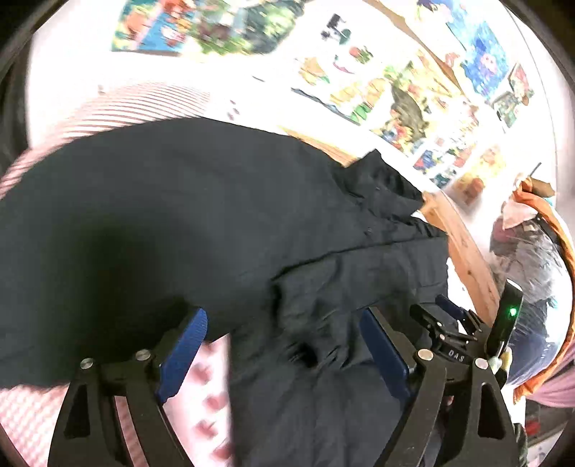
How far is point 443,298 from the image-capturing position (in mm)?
283

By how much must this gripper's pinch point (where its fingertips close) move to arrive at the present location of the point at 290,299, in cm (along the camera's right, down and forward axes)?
(0.6, 1.4, 8.9)

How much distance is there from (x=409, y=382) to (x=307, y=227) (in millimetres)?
225

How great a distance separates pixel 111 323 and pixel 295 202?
24.0 centimetres

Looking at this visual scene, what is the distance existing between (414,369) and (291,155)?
302 mm

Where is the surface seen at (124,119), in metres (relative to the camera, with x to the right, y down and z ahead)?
(-0.166, -0.135, 0.154)

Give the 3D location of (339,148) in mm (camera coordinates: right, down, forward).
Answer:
(163, -302, 599)

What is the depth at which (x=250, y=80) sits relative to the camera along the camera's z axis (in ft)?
1.48

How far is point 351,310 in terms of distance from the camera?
0.796 feet

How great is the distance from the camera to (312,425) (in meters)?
0.15

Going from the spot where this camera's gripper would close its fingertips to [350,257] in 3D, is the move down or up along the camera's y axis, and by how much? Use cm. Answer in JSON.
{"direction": "up", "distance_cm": 2.5}

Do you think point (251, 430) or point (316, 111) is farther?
point (316, 111)

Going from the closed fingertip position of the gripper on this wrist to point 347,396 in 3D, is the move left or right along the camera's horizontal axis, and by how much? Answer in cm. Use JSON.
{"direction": "right", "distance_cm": 6.5}

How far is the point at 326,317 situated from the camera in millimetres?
225

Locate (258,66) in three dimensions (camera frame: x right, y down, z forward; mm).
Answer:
(-65, -470, 421)

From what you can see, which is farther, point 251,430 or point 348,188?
point 348,188

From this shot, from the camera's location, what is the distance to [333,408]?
0.17 metres

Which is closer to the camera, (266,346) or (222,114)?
(266,346)

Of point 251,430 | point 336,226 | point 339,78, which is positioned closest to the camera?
point 251,430

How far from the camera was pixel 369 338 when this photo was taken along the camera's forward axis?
10.2cm

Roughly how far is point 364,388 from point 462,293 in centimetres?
48.8

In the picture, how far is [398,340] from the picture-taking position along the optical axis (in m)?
0.08

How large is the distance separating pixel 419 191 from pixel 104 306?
23.35 inches

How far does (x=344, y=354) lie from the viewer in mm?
220

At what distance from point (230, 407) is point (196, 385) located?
0.113ft

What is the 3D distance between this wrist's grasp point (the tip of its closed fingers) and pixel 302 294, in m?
0.09

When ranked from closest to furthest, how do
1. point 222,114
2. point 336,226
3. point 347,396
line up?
point 347,396
point 222,114
point 336,226
